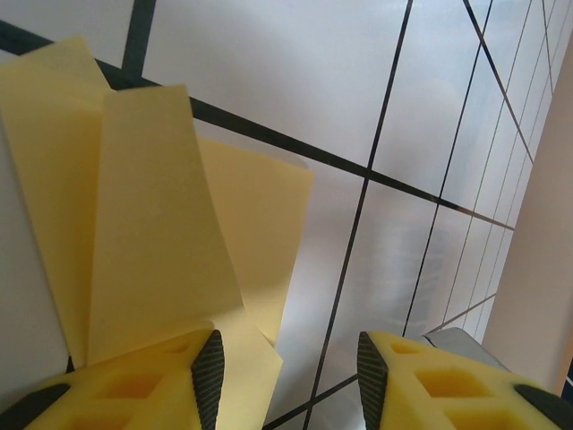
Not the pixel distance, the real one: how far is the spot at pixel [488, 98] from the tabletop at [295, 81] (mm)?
Roughly 217 millimeters in a straight line.
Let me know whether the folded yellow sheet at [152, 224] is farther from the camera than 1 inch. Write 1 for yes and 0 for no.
1
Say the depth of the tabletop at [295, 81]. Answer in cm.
I'd estimate 9.9 centimeters.
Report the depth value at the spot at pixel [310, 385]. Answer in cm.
14.7 centimeters, roughly.
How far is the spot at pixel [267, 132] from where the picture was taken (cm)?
Estimated at 9.6 centimeters.
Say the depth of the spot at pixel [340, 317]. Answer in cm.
15.4 centimeters.
